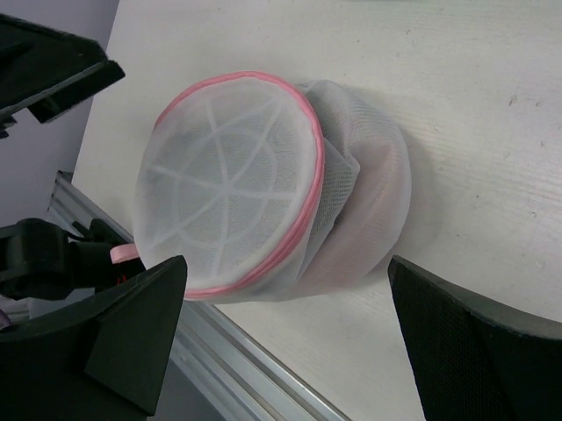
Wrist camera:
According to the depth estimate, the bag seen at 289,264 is 205 millimeters from the camera.
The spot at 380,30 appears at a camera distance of 292 millimeters.
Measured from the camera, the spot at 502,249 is 225 millimeters away.
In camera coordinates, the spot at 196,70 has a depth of 440 millimeters.
